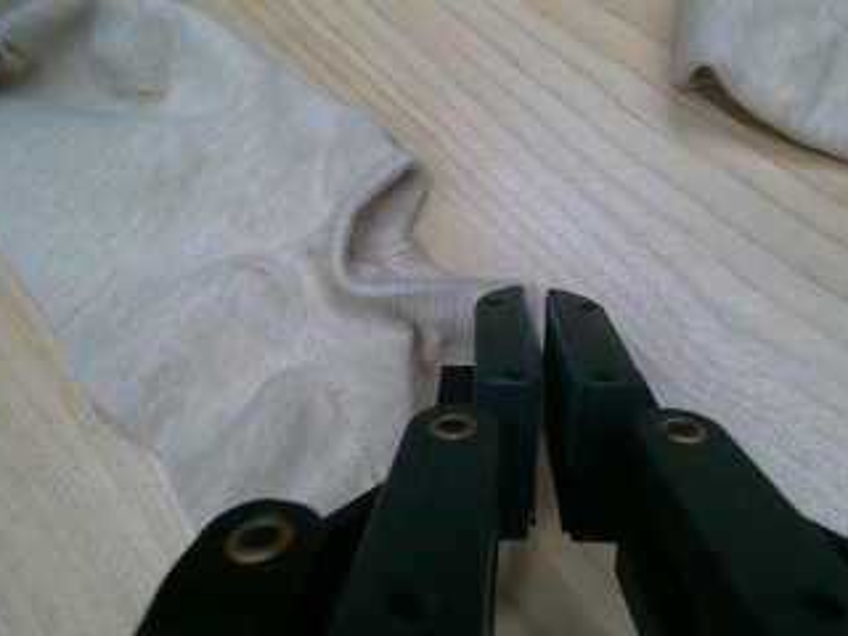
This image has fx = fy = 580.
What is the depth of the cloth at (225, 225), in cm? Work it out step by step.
Actual span ≈ 8.5 cm
Opposite edges: (57, 333), (381, 127)
Span in pixels = √((381 − 57)² + (333 − 127)²) = 384 px
Depth = focal length × actual span ÷ span in pixels = 580 × 8.5 ÷ 384 = 12.8 cm
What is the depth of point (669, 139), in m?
0.13
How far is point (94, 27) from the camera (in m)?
0.14
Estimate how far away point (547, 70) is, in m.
0.14
